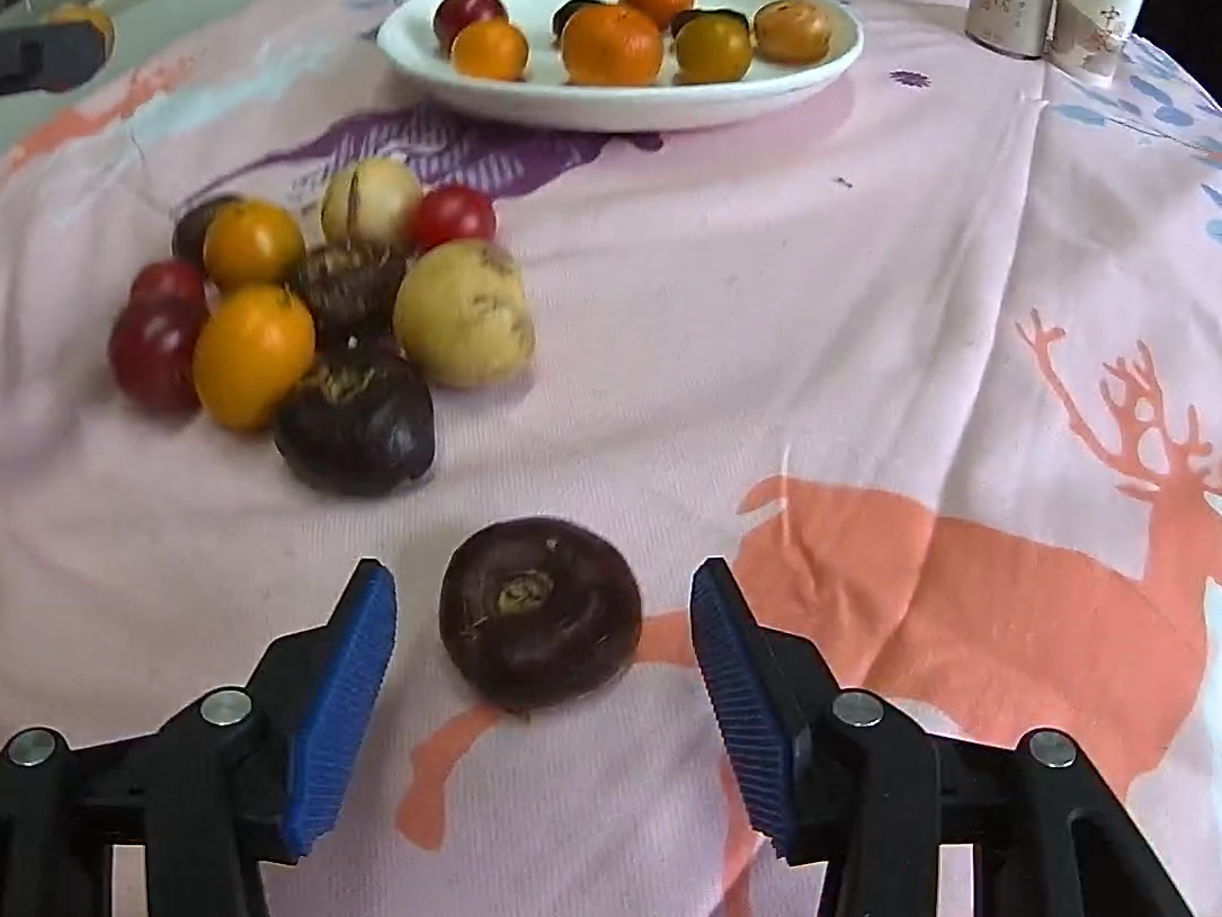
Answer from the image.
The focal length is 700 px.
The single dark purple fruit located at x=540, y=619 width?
4.0 centimeters

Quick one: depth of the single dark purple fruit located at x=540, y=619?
12.5 centimeters

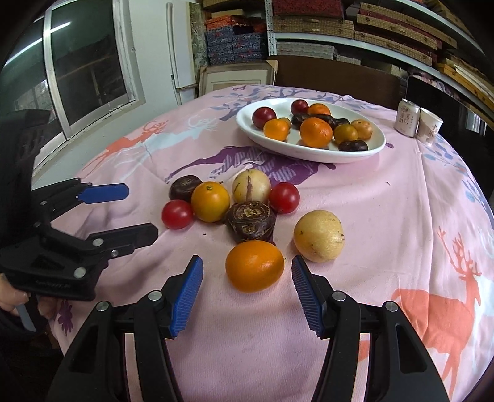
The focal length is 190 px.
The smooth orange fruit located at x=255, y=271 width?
4.0 centimeters

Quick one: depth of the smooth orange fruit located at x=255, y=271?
11.4 centimeters

